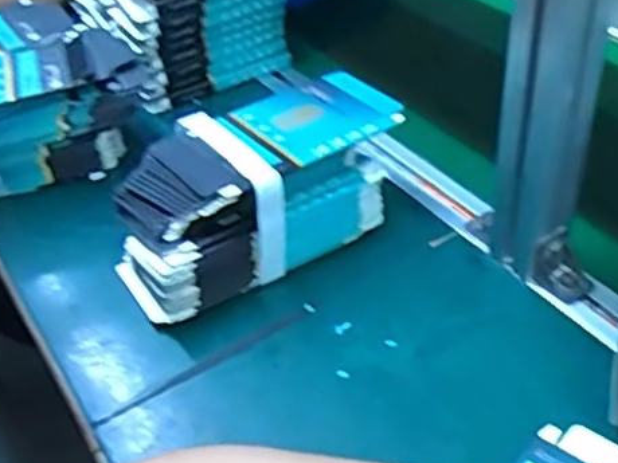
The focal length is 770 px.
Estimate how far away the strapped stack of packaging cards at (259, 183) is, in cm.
56.9
